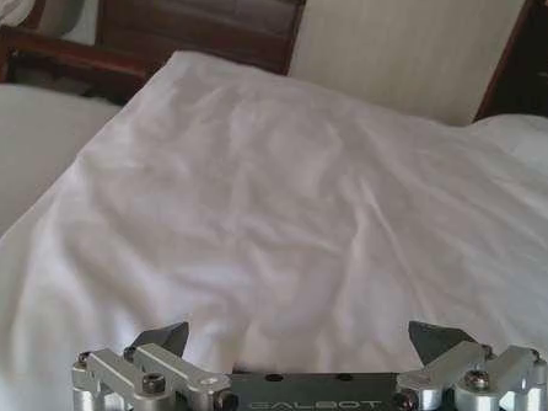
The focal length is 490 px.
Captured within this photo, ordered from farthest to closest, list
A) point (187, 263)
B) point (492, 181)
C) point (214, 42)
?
point (214, 42) > point (492, 181) > point (187, 263)

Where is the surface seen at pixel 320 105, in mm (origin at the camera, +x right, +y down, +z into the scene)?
(120, -258, 1263)

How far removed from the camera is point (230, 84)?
1244 mm

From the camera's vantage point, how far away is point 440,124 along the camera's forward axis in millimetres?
1582

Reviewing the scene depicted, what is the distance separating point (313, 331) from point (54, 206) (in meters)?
0.31

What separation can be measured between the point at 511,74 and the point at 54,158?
3397mm

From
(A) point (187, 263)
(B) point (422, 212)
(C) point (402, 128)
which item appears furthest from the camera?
(C) point (402, 128)

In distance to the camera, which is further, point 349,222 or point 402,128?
point 402,128

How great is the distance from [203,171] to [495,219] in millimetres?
488

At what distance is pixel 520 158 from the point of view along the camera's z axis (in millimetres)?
1419

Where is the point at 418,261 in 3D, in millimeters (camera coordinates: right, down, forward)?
(171, 66, 572)

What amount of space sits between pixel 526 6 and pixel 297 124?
315.9 cm

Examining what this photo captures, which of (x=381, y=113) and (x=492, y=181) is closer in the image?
(x=492, y=181)

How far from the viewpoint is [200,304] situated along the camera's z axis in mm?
402

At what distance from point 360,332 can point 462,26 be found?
3.57m

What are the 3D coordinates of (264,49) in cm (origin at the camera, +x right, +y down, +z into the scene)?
(-5.4, -93.4, 295.2)

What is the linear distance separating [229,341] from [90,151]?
1.520 ft

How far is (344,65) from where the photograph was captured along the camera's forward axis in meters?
3.51

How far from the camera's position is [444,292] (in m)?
0.53

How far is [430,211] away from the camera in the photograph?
75.8 centimetres

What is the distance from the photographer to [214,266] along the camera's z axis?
457mm

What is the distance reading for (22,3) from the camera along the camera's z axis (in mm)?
2516

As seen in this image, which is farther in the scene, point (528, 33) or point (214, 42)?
point (528, 33)
